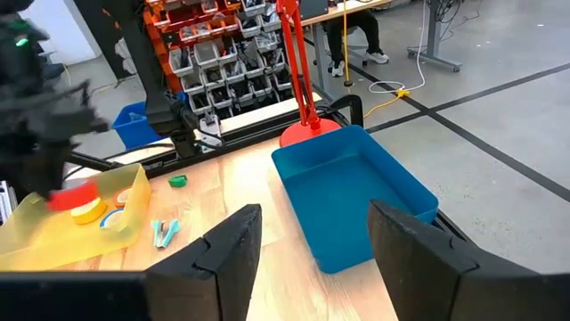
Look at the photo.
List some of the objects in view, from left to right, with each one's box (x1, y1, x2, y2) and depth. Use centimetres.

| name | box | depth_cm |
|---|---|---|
| yellow translucent bin | [0, 164, 151, 271] | 58.6 |
| yellow tape roll | [70, 198, 107, 225] | 59.6 |
| light blue clip | [160, 219, 181, 248] | 52.8 |
| gray storage bin | [194, 41, 218, 69] | 224.9 |
| gray storage bin | [200, 66, 225, 90] | 235.5 |
| gray storage bin | [208, 86, 232, 109] | 241.4 |
| gray storage bin | [215, 37, 238, 66] | 226.2 |
| gray storage bin | [222, 61, 246, 84] | 237.4 |
| gray storage bin | [228, 80, 253, 103] | 245.8 |
| gray storage bin | [239, 17, 261, 38] | 223.0 |
| gray storage bin | [249, 75, 273, 97] | 249.2 |
| gray storage bin | [254, 32, 279, 54] | 231.3 |
| blue plastic bin | [272, 126, 438, 273] | 56.3 |
| red desk lamp | [277, 0, 341, 147] | 67.3 |

